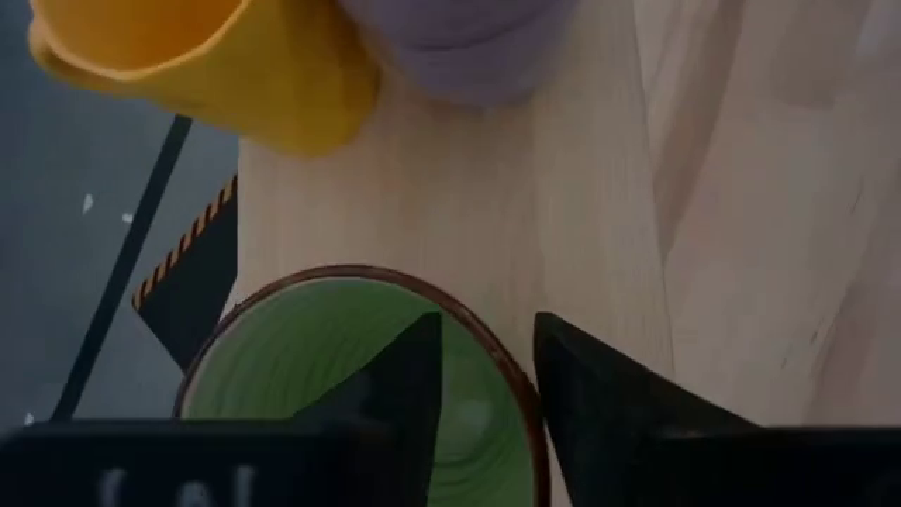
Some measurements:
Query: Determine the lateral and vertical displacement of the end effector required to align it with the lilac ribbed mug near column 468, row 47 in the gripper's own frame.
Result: Left 0.006m / up 0.068m.
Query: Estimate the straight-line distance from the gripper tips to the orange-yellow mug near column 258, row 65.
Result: 0.106m.
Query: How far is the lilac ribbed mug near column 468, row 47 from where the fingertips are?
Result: 0.084m.
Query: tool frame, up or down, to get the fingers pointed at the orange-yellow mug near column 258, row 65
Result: Up.
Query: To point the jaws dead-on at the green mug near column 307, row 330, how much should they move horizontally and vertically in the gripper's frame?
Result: Left 0.046m / up 0.001m.
